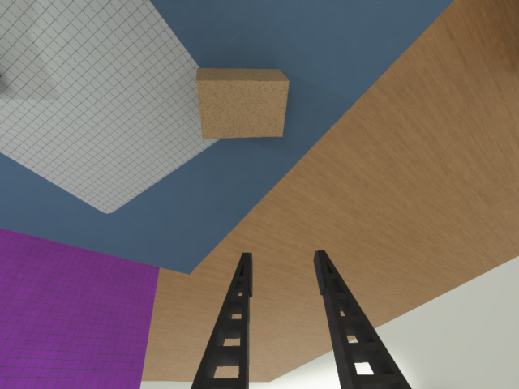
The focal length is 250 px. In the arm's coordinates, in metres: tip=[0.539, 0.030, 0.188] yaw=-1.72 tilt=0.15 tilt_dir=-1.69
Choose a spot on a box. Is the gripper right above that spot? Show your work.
Box: at (242, 102)
Going straight down, the gripper lands at: (241, 108)
Gap right in the picture ~ 0.000 m
Gap up in the picture ~ 0.006 m
Picture right, in the arm's axes = (cos(yaw), sin(yaw)) = (cos(-1.72), sin(-1.72)) = (-0.149, -0.989)
Picture up, in the arm's axes = (-sin(yaw), cos(yaw)) = (0.989, -0.149)
Move = gap right * picture right + gap up * picture up = 0.000 * (-0.149, -0.989) + 0.006 * (0.989, -0.149) = (0.006, -0.001) m
Target = tip + move = (0.539, 0.030) + (0.006, -0.001) = (0.545, 0.029) m
Distance to move = sqrt(0.006**2 + (-0.001)**2) = 0.006 m
Lined up (within 0.02 m)? 0.006 < 0.02, so yes
